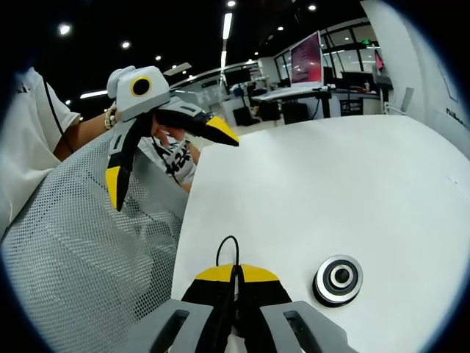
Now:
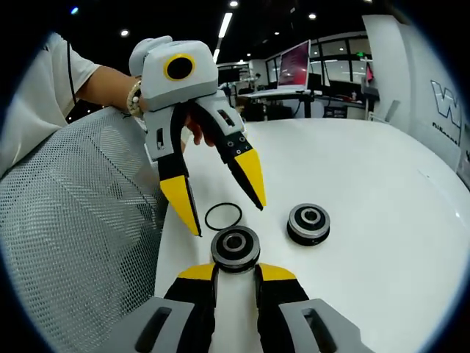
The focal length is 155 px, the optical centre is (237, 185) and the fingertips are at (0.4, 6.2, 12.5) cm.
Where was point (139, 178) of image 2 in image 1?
[146, 210]
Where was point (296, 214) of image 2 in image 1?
[325, 273]
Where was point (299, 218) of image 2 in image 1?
[329, 279]
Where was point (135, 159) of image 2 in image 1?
[141, 193]
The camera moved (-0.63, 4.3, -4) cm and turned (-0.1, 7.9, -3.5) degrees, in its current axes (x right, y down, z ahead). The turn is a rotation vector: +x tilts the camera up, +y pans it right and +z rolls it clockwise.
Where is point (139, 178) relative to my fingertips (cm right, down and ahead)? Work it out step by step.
In image 1: (146, 210)
Lens distortion: too large to triangulate
Depth by eye ≈ 19.5 cm
Right of the camera ≈ -14.4 cm
Down from the camera ≈ -1.0 cm
Offset = (right, down, depth) − fingertips = (-14.4, -1.0, 19.5) − (0.4, 6.2, 12.5) = (-14.8, -7.2, 7.0) cm
Would closing now pinch that exact spot? no
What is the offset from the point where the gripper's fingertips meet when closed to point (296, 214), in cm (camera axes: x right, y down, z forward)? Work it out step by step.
In image 1: (325, 273)
Lens distortion: too large to triangulate
Depth by eye ≈ 13.9 cm
Right of the camera ≈ 5.6 cm
Down from the camera ≈ 2.8 cm
Offset = (right, down, depth) − fingertips = (5.6, 2.8, 13.9) − (0.4, 6.2, 12.5) = (5.2, -3.4, 1.4) cm
Would closing now pinch that exact spot? no
